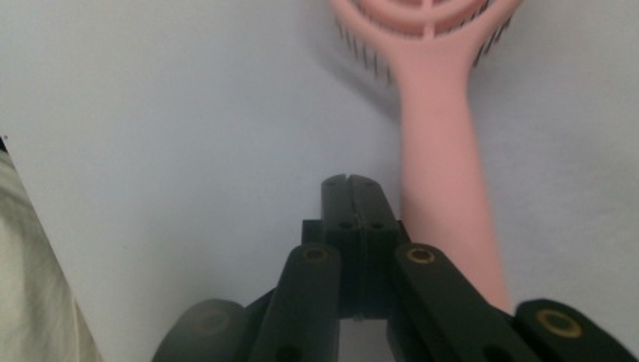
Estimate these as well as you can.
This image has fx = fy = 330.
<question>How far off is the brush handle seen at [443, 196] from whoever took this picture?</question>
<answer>8 cm.</answer>
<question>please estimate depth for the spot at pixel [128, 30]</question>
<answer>Roughly 16 cm from the viewpoint.</answer>
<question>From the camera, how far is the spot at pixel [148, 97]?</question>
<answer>15 cm.</answer>
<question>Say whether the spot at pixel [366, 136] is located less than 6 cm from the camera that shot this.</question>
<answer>no</answer>
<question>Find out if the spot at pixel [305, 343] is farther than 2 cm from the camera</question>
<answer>yes</answer>
